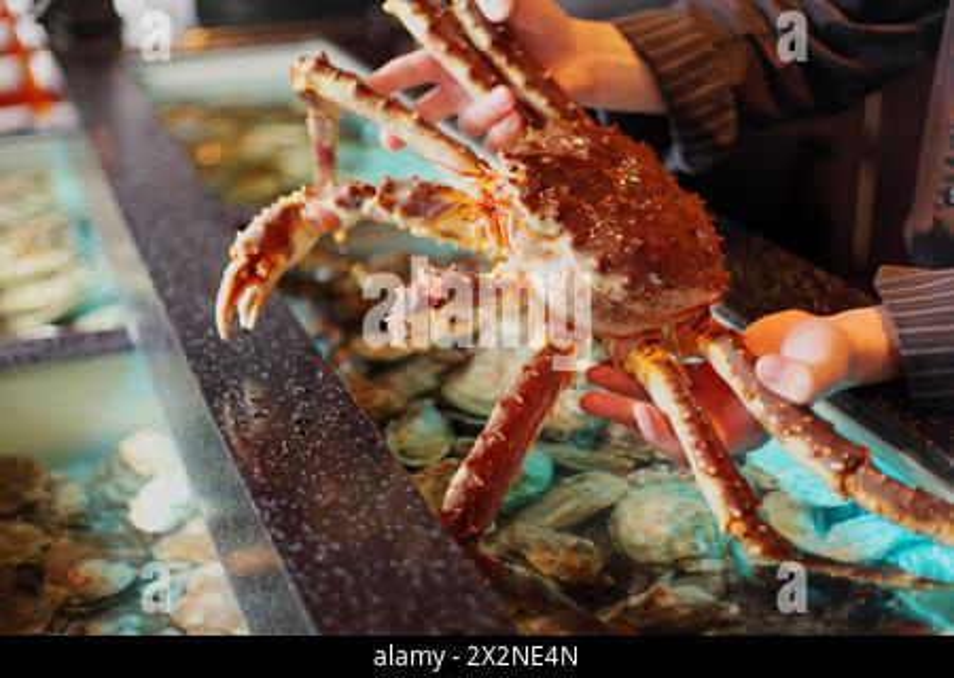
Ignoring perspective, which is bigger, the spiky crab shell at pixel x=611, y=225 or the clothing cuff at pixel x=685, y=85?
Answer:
spiky crab shell
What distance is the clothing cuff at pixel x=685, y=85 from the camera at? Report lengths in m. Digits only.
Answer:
1.281
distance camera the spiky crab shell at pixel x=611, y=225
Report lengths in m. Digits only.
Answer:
1.006
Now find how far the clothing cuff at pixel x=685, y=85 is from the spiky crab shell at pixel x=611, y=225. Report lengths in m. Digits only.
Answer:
0.313
